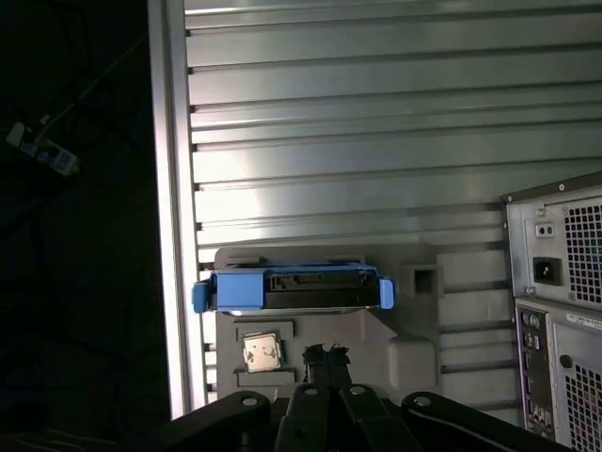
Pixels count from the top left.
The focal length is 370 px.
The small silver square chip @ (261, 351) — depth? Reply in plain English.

It's roughly 34.3cm from the lens.

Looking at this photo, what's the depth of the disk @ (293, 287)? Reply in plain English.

It's about 21.3cm away.

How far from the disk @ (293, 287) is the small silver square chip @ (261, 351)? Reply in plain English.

Just about 15.6cm.

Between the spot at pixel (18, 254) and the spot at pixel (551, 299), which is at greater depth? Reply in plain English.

My answer is the spot at pixel (18, 254).

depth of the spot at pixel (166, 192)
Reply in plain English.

It's about 36.6cm away.

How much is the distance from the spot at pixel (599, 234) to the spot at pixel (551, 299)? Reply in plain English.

It comes to 7.9cm.

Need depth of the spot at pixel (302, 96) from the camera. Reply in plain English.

Looks like 37.3cm.

